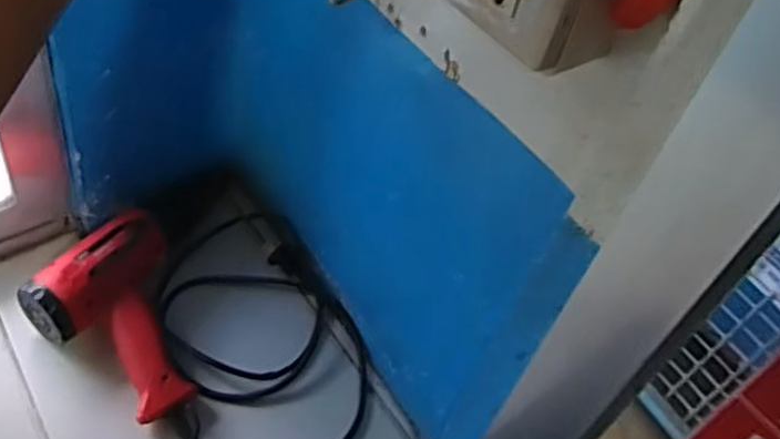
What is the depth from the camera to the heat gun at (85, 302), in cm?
76.1
